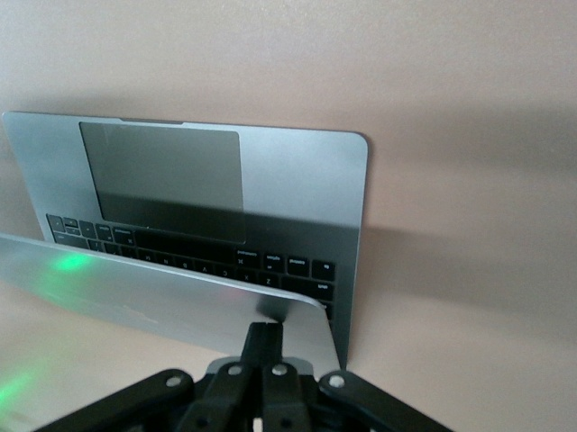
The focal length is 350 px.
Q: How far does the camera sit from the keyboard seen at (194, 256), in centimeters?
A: 28.9
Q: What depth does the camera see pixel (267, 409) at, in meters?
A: 0.092
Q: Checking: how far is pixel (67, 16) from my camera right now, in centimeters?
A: 24.2
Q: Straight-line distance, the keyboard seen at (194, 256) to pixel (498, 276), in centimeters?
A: 22.5
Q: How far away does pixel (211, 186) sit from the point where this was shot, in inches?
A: 10.1
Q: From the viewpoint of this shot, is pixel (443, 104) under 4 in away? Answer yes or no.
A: no
